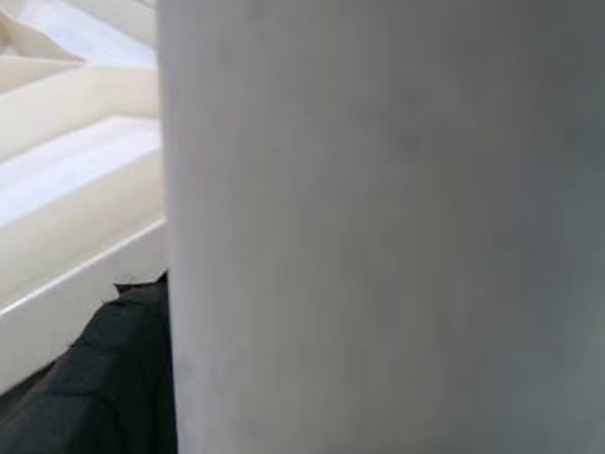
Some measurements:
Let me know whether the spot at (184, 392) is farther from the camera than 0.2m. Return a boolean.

false

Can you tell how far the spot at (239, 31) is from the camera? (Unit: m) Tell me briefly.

From the lens, the spot at (239, 31) is about 0.057m away.

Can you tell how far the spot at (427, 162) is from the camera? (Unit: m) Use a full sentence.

The camera sees the spot at (427, 162) at a depth of 0.049m.

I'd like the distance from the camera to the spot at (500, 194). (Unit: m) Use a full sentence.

The photo places the spot at (500, 194) at a depth of 0.049m.

